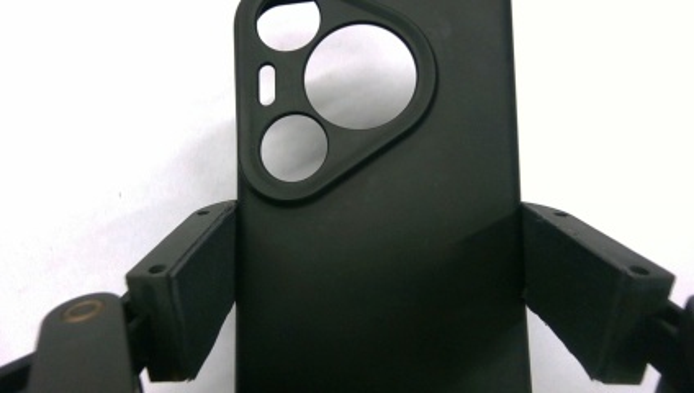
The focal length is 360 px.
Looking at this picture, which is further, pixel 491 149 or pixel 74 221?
pixel 74 221

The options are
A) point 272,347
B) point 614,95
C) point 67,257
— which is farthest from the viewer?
point 614,95

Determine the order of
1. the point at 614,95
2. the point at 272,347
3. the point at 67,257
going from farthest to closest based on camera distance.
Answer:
the point at 614,95 > the point at 67,257 > the point at 272,347

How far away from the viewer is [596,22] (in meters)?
0.159

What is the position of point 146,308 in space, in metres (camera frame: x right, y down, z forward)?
(-0.035, 0.019, 0.061)

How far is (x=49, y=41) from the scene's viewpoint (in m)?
0.143

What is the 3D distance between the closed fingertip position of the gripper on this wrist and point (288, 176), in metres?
0.041

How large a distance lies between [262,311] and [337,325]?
0.059 feet

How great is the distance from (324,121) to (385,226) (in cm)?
2.9

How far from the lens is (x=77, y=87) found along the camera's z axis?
139 mm

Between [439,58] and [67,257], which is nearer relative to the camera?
[439,58]

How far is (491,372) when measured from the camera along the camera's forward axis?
3.30 inches

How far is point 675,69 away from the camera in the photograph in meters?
0.154

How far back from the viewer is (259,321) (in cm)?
8.4

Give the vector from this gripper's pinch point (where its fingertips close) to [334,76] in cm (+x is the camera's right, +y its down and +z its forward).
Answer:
(-1.5, -5.7, 3.2)

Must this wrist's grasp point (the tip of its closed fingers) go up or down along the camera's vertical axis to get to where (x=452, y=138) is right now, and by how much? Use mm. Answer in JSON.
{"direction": "up", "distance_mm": 21}

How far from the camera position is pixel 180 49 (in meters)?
0.145

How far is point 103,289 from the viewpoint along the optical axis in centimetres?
12.2

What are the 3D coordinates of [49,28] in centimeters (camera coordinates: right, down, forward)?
(-12.1, -6.9, 14.4)

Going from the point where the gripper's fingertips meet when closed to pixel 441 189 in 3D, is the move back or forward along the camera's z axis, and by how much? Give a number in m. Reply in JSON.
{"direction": "back", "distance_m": 0.030}

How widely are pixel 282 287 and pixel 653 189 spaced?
0.151 meters

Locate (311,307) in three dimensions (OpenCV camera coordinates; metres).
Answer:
(-0.008, 0.026, 0.083)

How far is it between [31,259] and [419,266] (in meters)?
0.133

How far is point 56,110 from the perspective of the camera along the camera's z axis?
0.136 m

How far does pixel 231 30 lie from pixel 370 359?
0.451 ft

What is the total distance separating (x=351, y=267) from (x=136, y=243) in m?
0.087

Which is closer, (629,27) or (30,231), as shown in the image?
(30,231)
